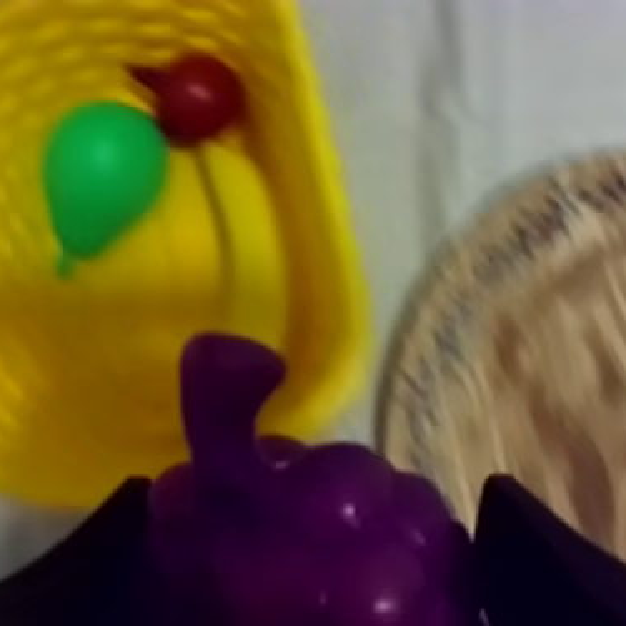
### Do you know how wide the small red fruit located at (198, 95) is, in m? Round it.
0.05 m.

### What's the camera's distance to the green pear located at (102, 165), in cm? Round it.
32 cm.

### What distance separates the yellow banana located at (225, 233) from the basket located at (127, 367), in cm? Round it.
9 cm.

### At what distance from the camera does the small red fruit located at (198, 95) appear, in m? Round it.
0.33 m.

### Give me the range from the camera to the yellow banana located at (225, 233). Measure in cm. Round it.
35 cm.

